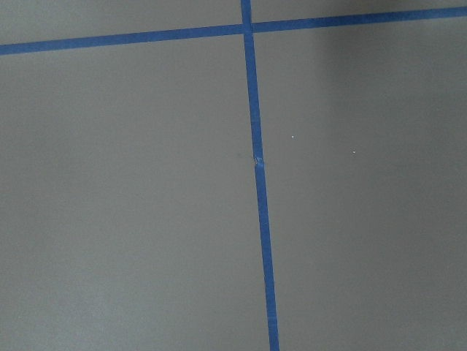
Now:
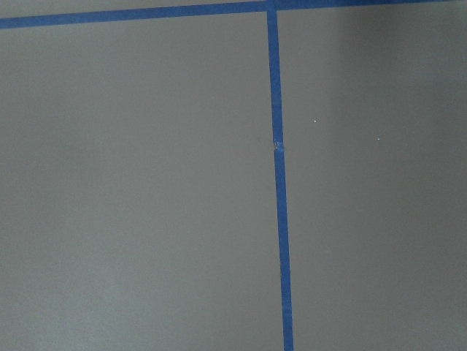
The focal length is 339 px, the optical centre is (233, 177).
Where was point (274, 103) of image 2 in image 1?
[253, 120]
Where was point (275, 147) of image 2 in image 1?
[255, 162]
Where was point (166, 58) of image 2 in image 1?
[148, 80]
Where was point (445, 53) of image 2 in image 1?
[414, 69]
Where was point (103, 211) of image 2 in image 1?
[90, 229]
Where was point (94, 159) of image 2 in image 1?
[81, 178]
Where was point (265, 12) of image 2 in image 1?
[242, 35]
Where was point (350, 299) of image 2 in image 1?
[333, 307]
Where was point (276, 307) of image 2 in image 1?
[261, 317]
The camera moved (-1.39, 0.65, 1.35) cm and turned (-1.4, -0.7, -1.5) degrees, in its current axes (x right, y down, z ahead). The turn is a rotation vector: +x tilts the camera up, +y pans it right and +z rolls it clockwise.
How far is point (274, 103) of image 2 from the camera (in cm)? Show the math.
In image 1: (253, 120)
Lens distortion: small
With the camera's turn undone = (253, 120) rotated by (1.4, 0.7, 1.5) degrees = (259, 112)
Parallax in x = 259 - 274 = -15 px
Pixels from centre = 259 - 233 = 26 px
Depth = (focal length · move right - pixels from centre · move ahead) / parallax = (339 · (-1.39) - 26 · 1.35) / (-15) = (-471.21 - 35.1) / (-15) = -506.31 / (-15) = 33.8 cm
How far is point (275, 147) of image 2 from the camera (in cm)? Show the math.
In image 1: (255, 162)
Lens distortion: small
With the camera's turn undone = (255, 162) rotated by (1.4, 0.7, 1.5) degrees = (260, 154)
Parallax in x = 260 - 275 = -15 px
Pixels from centre = 260 - 233 = 27 px
Depth = (focal length · move right - pixels from centre · move ahead) / parallax = (339 · (-1.39) - 27 · 1.35) / (-15) = (-471.21 - 36.45) / (-15) = -507.66 / (-15) = 33.8 cm
